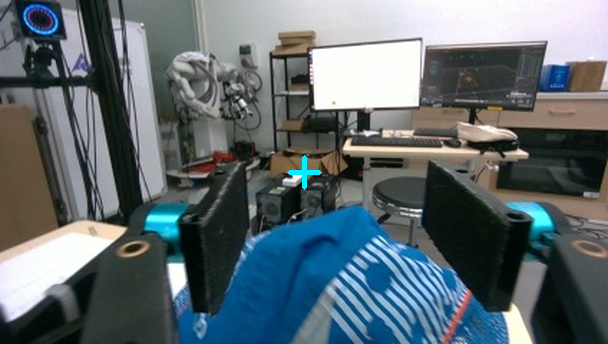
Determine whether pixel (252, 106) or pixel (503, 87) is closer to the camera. Pixel (503, 87)
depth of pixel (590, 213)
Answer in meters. 2.16 m
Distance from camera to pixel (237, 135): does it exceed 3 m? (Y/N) Y
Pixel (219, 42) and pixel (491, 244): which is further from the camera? Pixel (219, 42)
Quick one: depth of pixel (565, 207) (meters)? 2.22 m
